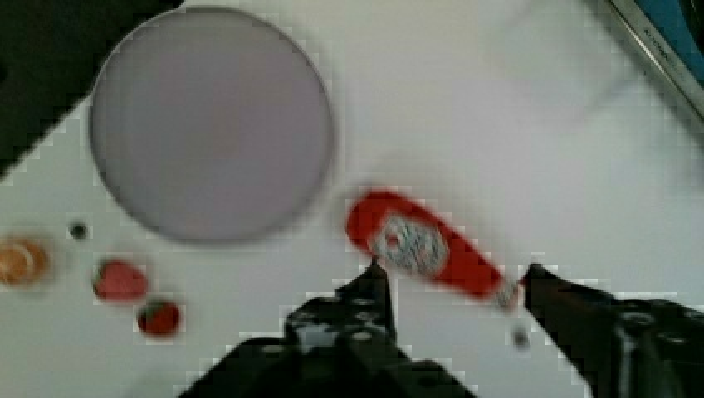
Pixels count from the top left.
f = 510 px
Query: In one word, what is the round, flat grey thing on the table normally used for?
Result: Serving
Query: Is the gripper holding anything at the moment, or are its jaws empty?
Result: Nothing, it looks empty
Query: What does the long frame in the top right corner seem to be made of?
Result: It seems to be made of shiny silver metal.
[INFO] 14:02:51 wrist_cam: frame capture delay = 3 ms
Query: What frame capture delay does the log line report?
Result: 3 ms
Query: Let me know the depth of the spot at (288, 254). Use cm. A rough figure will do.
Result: 54 centimeters
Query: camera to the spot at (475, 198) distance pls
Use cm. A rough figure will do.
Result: 54 centimeters
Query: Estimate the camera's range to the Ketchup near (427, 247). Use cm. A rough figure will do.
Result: 52 centimeters
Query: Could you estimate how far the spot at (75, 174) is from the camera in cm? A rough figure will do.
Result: 54 centimeters
